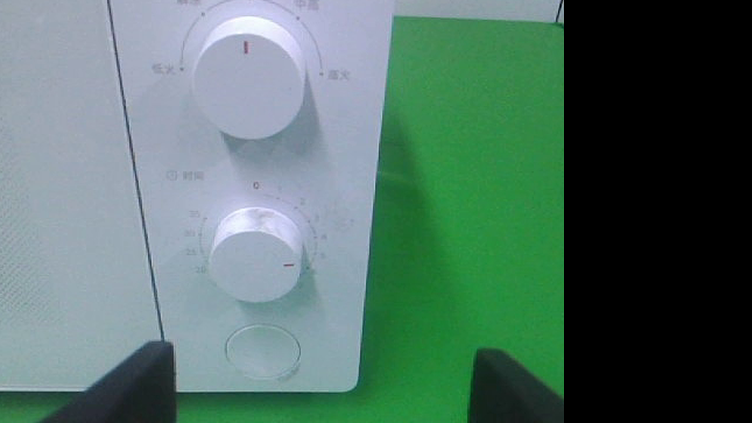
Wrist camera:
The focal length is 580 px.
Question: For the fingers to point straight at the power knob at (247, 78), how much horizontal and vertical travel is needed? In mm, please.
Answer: left 24 mm; up 52 mm

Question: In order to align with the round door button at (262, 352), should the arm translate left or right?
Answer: left

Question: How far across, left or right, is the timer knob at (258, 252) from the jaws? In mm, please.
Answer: left 25 mm

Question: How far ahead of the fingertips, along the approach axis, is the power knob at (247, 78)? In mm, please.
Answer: 93 mm

